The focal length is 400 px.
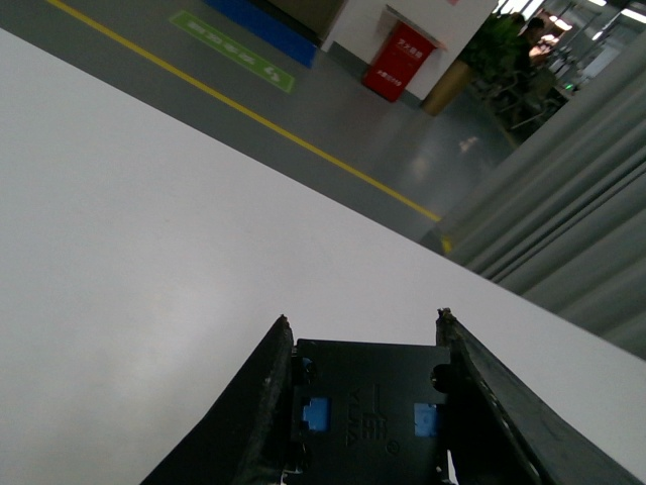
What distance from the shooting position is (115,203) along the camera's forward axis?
0.994ft

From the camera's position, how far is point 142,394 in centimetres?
22.1

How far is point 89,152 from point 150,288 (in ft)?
0.457

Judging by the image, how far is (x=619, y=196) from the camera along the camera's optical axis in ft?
4.319

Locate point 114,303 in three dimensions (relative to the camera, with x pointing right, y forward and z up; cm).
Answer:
(-12.9, 24.8, -3.4)

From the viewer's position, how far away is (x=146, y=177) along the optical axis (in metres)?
0.342

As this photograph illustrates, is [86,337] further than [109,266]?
No

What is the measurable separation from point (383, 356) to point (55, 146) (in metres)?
0.331

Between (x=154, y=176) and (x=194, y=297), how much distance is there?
128 mm

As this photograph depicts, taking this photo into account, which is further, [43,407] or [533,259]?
[533,259]

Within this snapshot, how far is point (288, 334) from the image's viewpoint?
0.089m

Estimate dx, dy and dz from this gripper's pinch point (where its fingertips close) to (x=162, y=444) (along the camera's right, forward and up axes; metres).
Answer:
(-0.093, 0.108, -0.081)

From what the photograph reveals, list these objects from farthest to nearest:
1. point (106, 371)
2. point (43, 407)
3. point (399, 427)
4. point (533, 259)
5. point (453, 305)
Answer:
point (533, 259) → point (453, 305) → point (106, 371) → point (43, 407) → point (399, 427)

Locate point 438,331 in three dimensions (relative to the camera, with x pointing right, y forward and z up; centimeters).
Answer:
(2.7, 9.3, -1.9)

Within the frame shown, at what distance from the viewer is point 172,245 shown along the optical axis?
0.307 m

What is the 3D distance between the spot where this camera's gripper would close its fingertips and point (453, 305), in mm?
400

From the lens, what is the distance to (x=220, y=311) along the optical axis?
0.288 m

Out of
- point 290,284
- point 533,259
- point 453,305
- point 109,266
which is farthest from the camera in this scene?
point 533,259

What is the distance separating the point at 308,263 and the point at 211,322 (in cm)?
12.6

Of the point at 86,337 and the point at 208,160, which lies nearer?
the point at 86,337

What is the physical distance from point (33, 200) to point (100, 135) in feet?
0.330

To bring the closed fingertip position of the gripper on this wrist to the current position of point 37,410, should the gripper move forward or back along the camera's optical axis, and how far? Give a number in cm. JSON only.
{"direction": "forward", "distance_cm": 8.9}

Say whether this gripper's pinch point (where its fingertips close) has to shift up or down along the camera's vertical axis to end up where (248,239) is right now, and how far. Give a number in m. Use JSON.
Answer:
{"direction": "up", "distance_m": 0.029}

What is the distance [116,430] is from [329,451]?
174 mm

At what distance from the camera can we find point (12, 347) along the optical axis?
203 millimetres

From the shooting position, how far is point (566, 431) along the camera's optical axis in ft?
0.211

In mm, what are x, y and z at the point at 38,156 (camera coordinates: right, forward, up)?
(-210, 294, 68)
